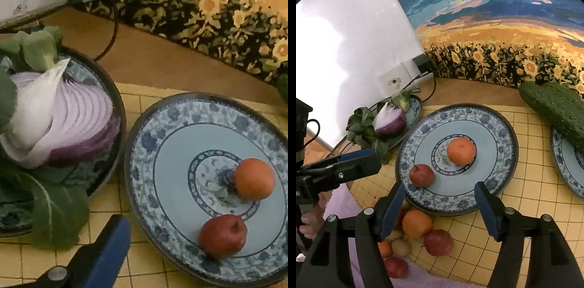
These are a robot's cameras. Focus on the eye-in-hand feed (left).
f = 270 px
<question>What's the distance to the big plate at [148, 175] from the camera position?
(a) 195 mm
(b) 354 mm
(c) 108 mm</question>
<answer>(a)</answer>
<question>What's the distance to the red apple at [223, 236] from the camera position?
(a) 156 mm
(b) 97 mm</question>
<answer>(a)</answer>
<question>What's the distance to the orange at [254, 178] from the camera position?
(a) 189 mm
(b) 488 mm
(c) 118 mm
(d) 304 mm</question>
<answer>(a)</answer>
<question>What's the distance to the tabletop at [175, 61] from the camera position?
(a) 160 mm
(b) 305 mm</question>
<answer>(b)</answer>
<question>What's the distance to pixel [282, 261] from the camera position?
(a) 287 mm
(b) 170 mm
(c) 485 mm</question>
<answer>(b)</answer>
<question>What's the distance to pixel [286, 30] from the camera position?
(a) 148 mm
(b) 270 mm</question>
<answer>(b)</answer>
